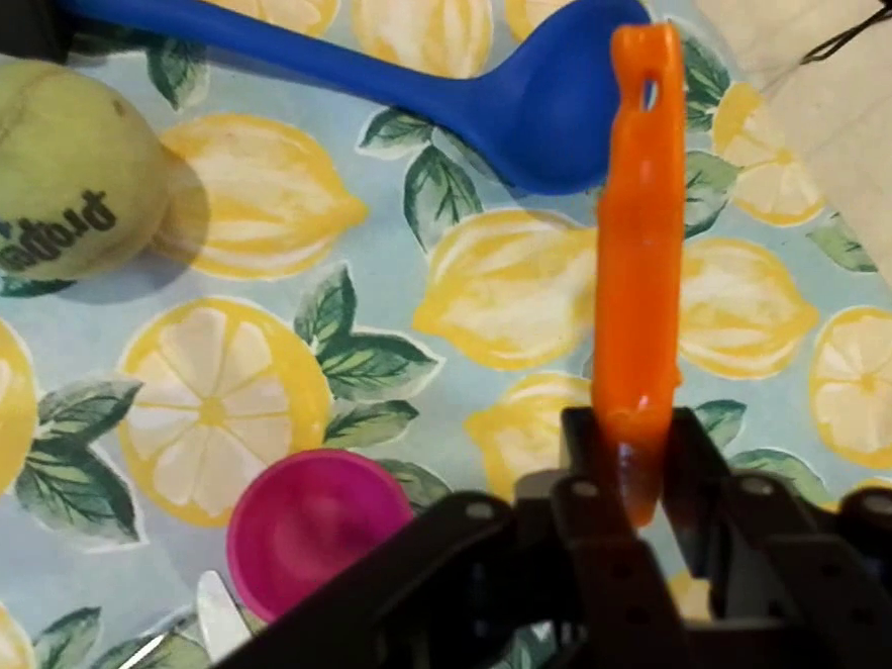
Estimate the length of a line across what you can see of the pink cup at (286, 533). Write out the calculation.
True size ~ 5.6 cm
Edge pixels: (230, 575), (380, 466)
Size in the image = sqrt((380 - 230)**2 + (575 - 466)**2) = 185 px
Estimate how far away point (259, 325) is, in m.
0.277
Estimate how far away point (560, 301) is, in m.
0.314
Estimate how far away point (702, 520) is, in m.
0.136
